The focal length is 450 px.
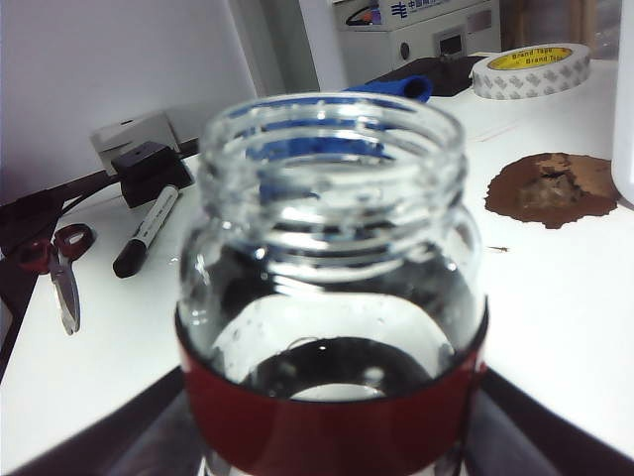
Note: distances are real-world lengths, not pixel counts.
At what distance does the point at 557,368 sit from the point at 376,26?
1593 mm

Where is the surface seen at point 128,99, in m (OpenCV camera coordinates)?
(-1.349, -0.953, 3.143)

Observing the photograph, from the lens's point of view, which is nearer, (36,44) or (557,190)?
(557,190)

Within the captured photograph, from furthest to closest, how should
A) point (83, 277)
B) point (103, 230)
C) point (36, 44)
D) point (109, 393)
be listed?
point (36, 44), point (103, 230), point (83, 277), point (109, 393)

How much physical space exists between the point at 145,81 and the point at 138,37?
27.9 cm

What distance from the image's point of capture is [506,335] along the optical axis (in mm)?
197

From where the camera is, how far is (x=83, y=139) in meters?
3.204

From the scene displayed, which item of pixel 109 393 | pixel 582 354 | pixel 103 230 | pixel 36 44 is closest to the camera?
pixel 582 354

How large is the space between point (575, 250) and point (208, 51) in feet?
10.096

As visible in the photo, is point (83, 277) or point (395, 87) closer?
point (83, 277)

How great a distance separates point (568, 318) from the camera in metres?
0.196

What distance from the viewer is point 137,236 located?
36.5cm

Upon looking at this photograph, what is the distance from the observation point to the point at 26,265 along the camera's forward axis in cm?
39.3

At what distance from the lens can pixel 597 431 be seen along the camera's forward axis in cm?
15.3

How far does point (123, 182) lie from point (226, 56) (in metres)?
2.722

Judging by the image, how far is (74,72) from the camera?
2986 mm

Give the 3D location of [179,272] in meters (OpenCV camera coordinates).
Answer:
(-0.102, 0.025, 0.323)

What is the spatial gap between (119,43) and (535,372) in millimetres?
3378

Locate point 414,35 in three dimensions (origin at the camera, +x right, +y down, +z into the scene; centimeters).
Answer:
(31.3, -68.8, 154.4)

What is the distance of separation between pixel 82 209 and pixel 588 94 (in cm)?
52.2

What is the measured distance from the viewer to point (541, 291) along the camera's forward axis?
0.214 meters

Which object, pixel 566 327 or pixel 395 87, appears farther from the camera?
pixel 395 87

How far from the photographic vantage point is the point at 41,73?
292.9 centimetres
